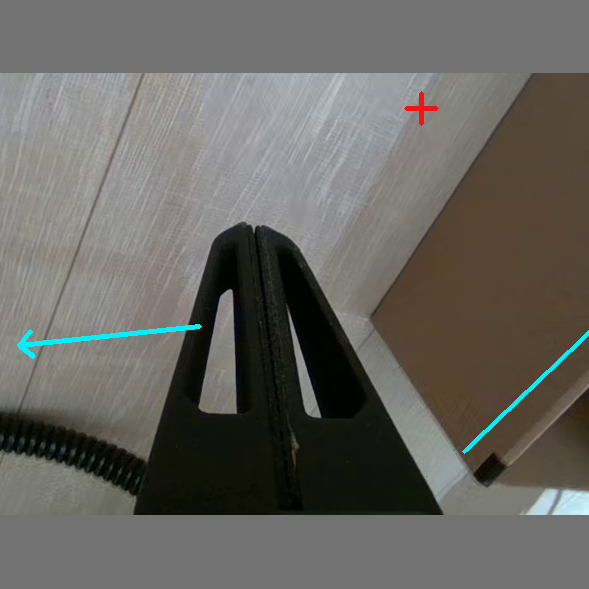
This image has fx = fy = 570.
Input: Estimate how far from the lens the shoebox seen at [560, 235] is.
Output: About 10.2 inches.
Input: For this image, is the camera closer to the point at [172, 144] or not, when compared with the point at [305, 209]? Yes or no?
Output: yes
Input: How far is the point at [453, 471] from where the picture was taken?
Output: I'd say 20.2 inches.
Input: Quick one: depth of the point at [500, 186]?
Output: Approximately 11.4 inches.
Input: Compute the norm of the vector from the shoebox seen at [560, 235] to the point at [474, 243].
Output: Somewhere around 1.8 inches.
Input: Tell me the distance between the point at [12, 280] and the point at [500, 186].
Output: Straight line: 9.4 inches.
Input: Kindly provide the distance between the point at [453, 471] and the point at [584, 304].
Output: Around 12.0 inches, point to point.
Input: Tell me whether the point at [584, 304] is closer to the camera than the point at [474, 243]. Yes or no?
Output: yes
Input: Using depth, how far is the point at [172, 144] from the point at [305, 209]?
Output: Around 3.1 inches.
